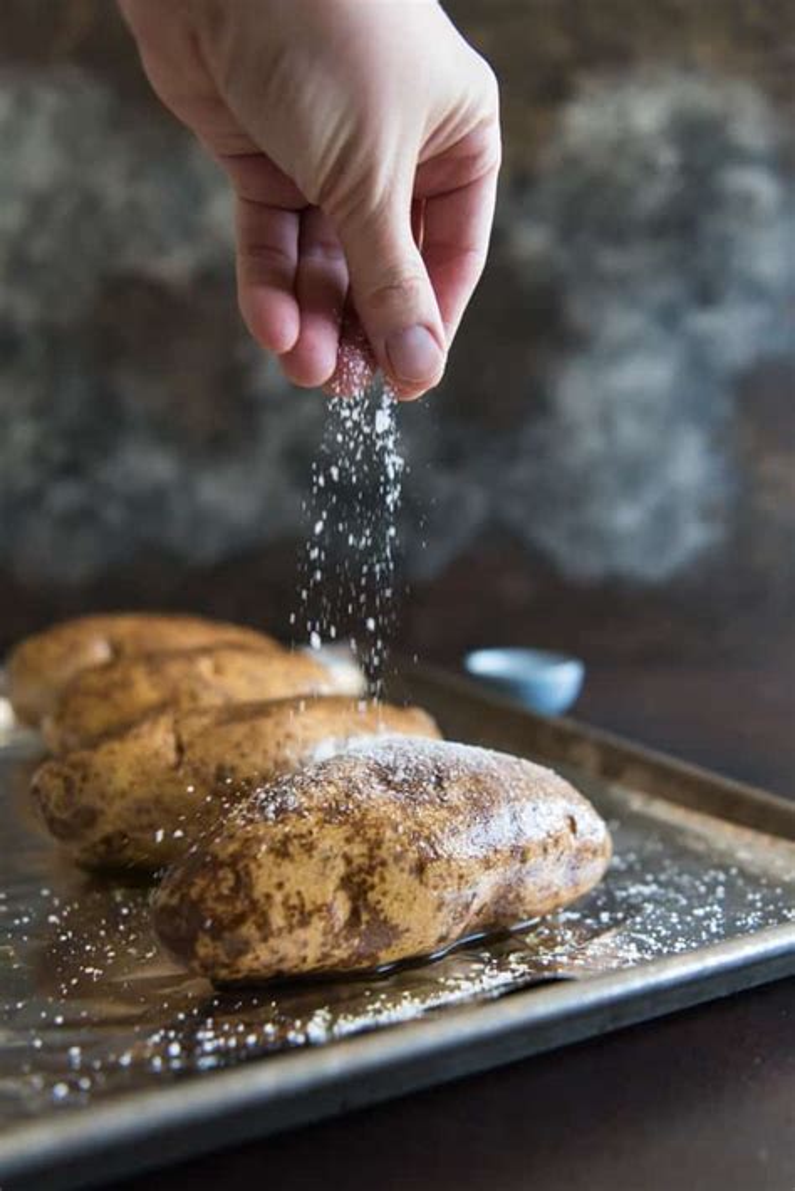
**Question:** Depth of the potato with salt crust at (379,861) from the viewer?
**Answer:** Roughly 23.4 inches

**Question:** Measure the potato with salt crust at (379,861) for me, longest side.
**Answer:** Roughly 4.7 inches

